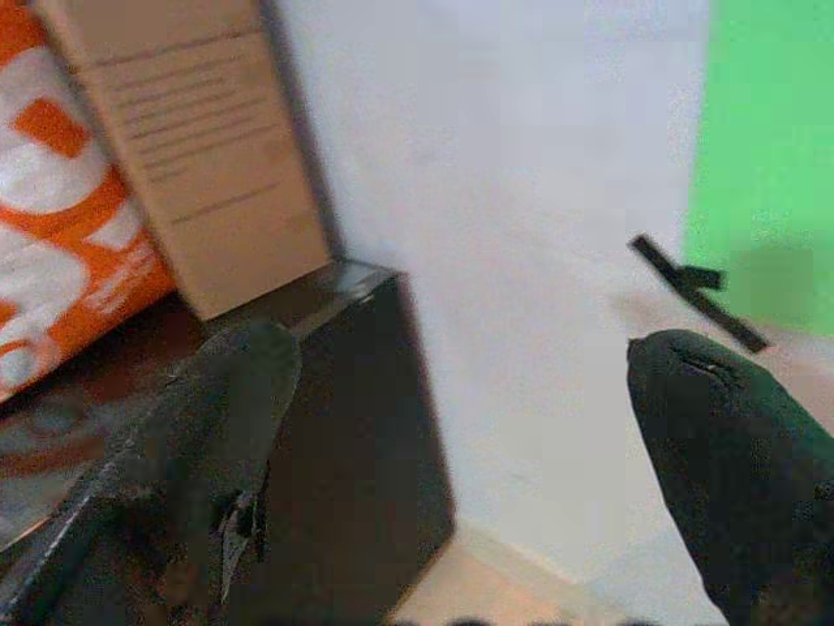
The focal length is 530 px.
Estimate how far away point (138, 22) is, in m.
0.453
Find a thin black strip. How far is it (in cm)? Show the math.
Location: (641, 244)
Edge pixels: (633, 240), (761, 350)
Size in the image = √((761 − 633)² + (350 − 240)²) = 169 px
True size ≈ 12.2 cm
Depth = focal length × true size ÷ size in the image = 530 × 12.2 ÷ 169 = 38.3 cm
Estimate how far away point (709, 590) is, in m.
0.074
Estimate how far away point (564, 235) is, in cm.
46.2
